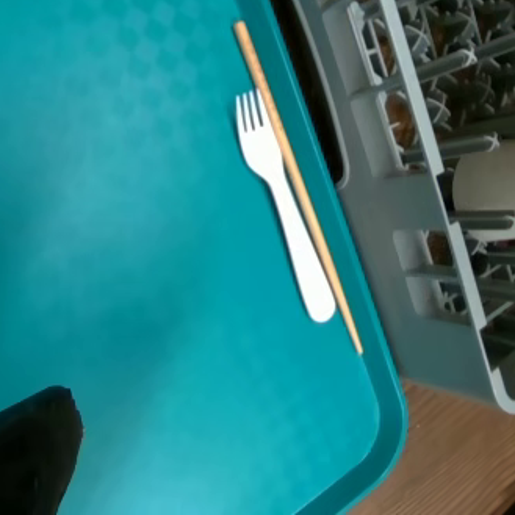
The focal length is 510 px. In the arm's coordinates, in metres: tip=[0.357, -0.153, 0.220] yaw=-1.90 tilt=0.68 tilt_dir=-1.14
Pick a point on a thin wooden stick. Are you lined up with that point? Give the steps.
Thin wooden stick: pixel (238, 27)
Going straight down, the gripper lands at: (118, 290)
Offset right in the image ≈ 0.067 m
Offset up in the image ≈ 0.161 m
Image right, in the arm's axes = (cos(yaw), sin(yaw)) = (cos(-1.90), sin(-1.90)) = (-0.323, -0.946)
Image up, in the arm's axes = (-sin(yaw), cos(yaw)) = (0.946, -0.323)
Move = offset right × image right + offset up × image up = 0.067 × (-0.323, -0.946) + 0.161 × (0.946, -0.323) = (0.131, -0.115) m
Target = tip + move = (0.357, -0.153) + (0.131, -0.115) = (0.488, -0.268) m
Distance to move = √(0.131² + (-0.115)²) = 0.174 m
Lined up (within 0.02 m)? 0.174 ≥ 0.02, so no
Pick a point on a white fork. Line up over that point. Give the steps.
White fork: pixel (260, 146)
Going straight down, the gripper lands at: (118, 290)
Offset right in the image ≈ 0.084 m
Offset up in the image ≈ 0.089 m
Image right, in the arm's axes = (cos(yaw), sin(yaw)) = (cos(-1.90), sin(-1.90)) = (-0.323, -0.946)
Image up, in the arm's axes = (-sin(yaw), cos(yaw)) = (0.946, -0.323)
Move = offset right × image right + offset up × image up = 0.084 × (-0.323, -0.946) + 0.089 × (0.946, -0.323) = (0.057, -0.108) m
Target = tip + move = (0.357, -0.153) + (0.057, -0.108) = (0.414, -0.261) m
Distance to move = √(0.057² + (-0.108)²) = 0.122 m
Lined up before the move (within 0.02 m)? 0.122 ≥ 0.02, so no
